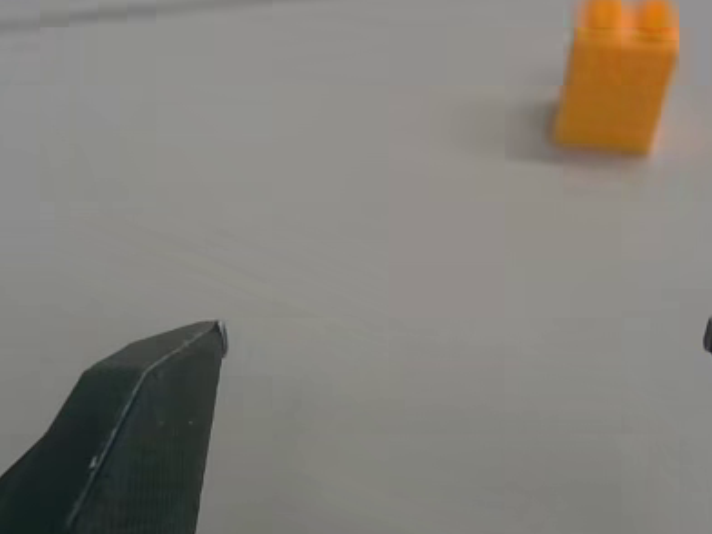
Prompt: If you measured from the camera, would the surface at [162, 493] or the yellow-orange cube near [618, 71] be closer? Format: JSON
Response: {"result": "surface at [162, 493]"}

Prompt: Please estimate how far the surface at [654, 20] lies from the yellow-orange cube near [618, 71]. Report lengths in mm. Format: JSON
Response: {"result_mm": 20}

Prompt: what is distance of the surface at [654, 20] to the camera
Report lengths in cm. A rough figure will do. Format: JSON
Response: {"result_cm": 21}

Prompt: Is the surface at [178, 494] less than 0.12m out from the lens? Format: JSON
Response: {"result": true}

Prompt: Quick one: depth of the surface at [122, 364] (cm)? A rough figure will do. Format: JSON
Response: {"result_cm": 8}

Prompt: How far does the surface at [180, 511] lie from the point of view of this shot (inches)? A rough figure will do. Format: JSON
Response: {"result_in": 3}

